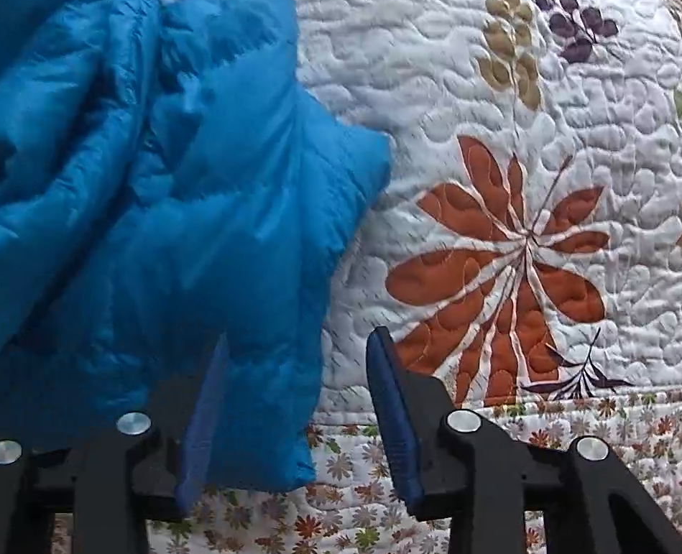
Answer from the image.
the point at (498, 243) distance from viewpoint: 24.3cm.
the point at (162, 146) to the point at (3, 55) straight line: 8.4cm.
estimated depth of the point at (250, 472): 16.1cm.
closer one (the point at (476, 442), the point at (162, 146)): The point at (476, 442).
